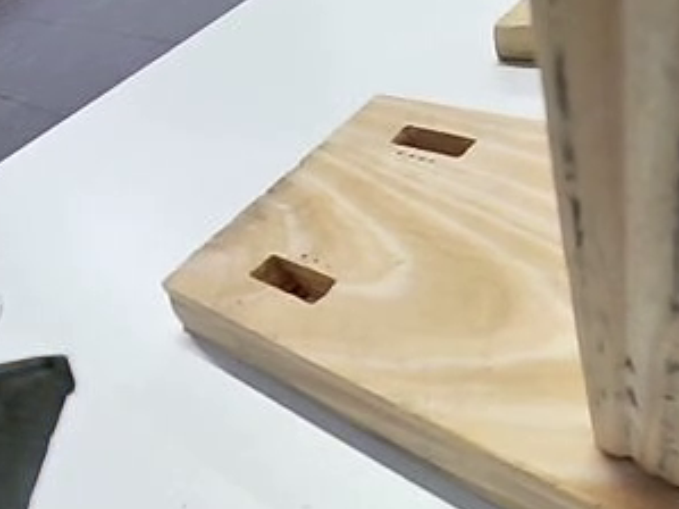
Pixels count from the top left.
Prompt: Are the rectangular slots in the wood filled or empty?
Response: They look empty.

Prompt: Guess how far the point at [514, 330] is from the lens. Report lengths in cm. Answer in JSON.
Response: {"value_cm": 19.3}

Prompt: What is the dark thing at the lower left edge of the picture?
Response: It is a dark, flat-looking piece with an angled edge, only partly in view.

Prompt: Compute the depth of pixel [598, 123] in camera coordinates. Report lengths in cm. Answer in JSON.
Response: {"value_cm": 8.6}

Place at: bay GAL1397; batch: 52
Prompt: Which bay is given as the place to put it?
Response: It should go in bay GAL1397.

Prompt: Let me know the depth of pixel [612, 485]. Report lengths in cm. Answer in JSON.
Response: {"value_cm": 15.1}

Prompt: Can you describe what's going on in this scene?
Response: A thick piece of pale, grained wood with rectangular slots cut into it lies on a white surface. Another wooden piece rises in front of it on the right, and a dark object pokes in at the lower left. A grey floor shows in the top left corner.

